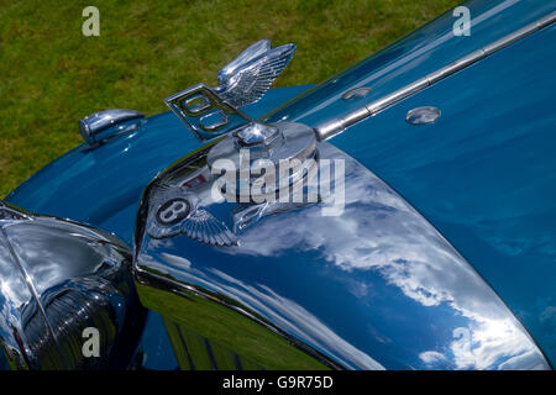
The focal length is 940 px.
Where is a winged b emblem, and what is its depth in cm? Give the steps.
Pixel: (185, 217)
Edge pixels: (150, 201), (236, 241)
Span in the image = sqrt((236 - 150)^2 + (241 - 201)^2) = 95 px
True span: about 9.2 cm
Depth = focal length * true span / span in the image = 940 * 9.2 / 95 = 91.0 cm
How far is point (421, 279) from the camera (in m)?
0.802
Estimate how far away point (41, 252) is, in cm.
96.0
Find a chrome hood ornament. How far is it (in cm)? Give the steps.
Pixel: (231, 90)
Edge pixels: (185, 125), (293, 45)
Span in the image = sqrt((293 - 185)^2 + (125 - 45)^2) = 134 px
True span: about 14.2 cm
Depth = focal length * true span / span in the image = 940 * 14.2 / 134 = 99.6 cm
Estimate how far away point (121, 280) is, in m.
1.011
